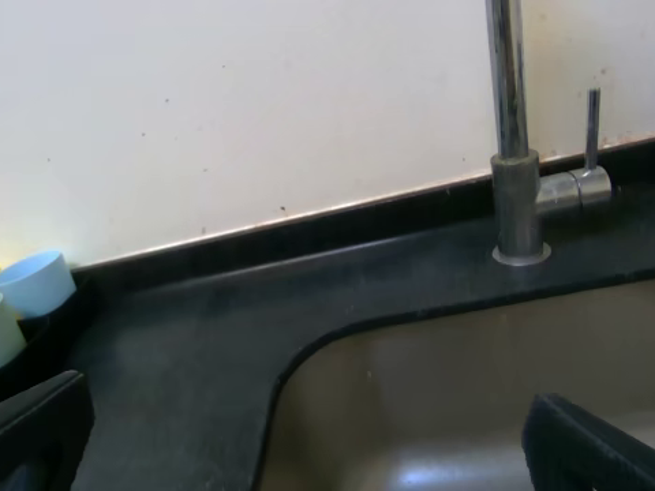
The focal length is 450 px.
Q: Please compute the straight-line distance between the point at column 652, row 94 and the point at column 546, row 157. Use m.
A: ~0.111 m
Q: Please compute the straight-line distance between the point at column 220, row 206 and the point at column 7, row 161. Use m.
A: ~0.248 m
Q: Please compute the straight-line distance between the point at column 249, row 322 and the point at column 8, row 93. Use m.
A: ~0.354 m
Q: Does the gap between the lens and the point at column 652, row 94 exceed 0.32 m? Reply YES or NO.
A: YES
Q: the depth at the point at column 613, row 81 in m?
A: ~0.458 m
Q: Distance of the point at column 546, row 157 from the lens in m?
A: ~0.492 m
